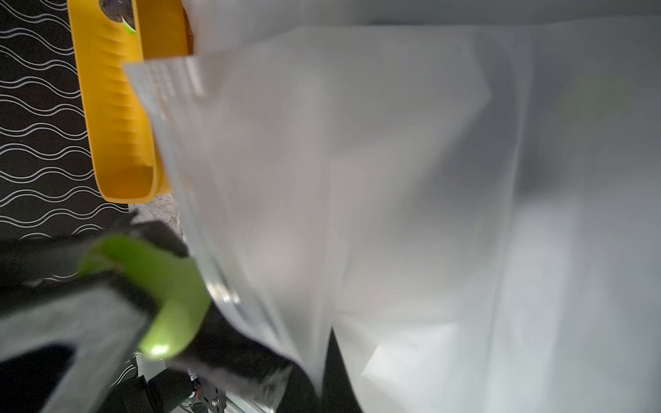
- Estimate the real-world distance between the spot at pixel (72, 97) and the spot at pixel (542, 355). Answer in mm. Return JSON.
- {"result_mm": 797}
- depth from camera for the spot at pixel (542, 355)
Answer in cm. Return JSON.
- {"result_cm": 12.8}
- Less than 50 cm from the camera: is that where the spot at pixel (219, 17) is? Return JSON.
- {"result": true}
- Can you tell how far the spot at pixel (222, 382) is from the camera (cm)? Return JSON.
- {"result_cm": 10.4}
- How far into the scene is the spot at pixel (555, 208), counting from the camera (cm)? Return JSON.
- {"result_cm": 12.2}
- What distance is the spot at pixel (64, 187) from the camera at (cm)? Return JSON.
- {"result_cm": 48.6}
